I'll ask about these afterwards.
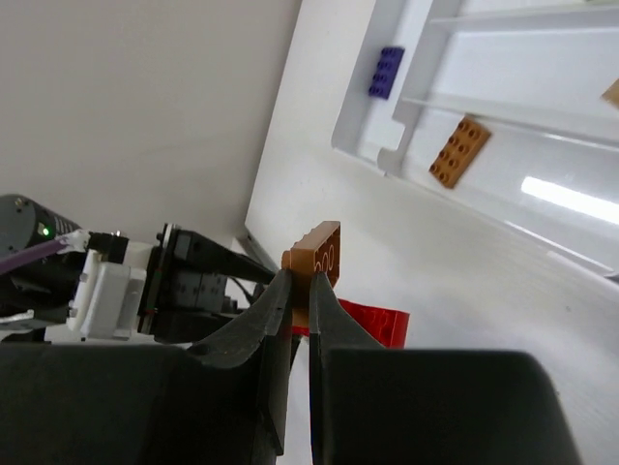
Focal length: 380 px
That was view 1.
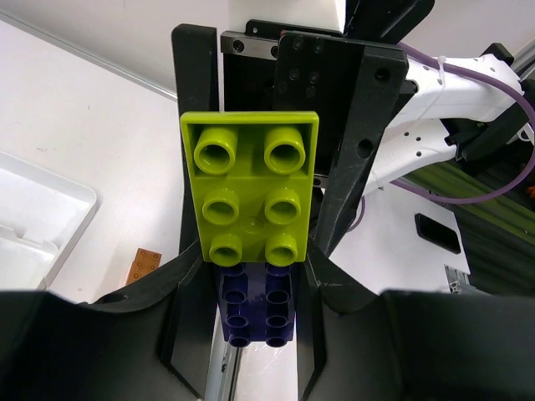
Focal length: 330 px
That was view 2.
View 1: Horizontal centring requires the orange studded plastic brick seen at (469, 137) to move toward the left.
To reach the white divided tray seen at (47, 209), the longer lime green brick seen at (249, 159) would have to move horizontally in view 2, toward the left.
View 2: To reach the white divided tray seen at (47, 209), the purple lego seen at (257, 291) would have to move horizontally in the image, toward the left.
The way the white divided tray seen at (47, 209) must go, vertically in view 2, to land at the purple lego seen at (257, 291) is down.
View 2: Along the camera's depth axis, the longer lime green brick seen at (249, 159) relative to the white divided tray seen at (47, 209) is closer.
